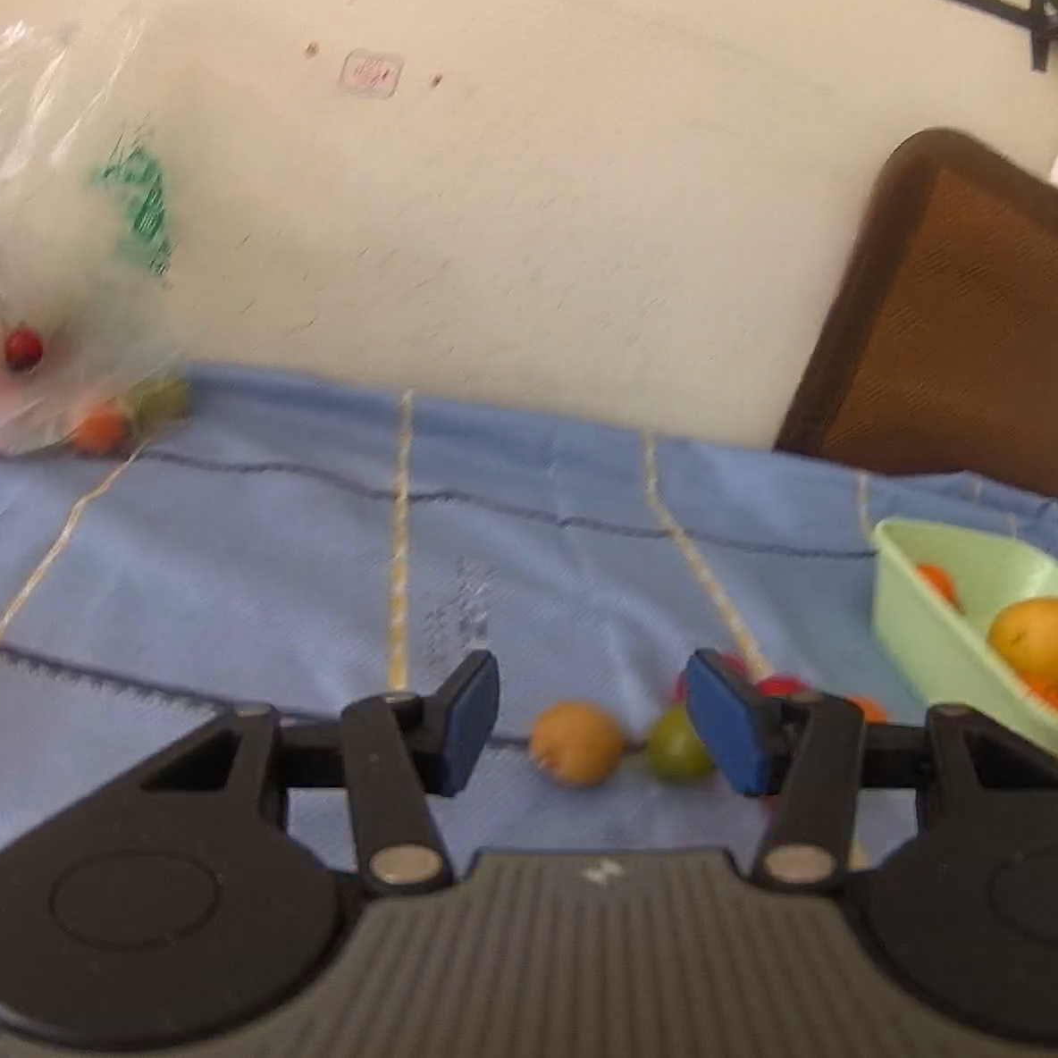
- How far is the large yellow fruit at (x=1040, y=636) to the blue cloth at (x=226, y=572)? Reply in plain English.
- Straight-line distance, the large yellow fruit at (x=1040, y=636) to the blue cloth at (x=226, y=572): 374 mm.
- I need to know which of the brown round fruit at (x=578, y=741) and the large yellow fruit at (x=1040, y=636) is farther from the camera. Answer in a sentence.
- Of the brown round fruit at (x=578, y=741) and the large yellow fruit at (x=1040, y=636), the more distant from the viewpoint is the large yellow fruit.
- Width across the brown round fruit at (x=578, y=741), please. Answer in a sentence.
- The real width of the brown round fruit at (x=578, y=741) is roughly 29 mm.
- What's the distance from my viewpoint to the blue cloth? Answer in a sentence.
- The blue cloth appears at a camera distance of 236 mm.
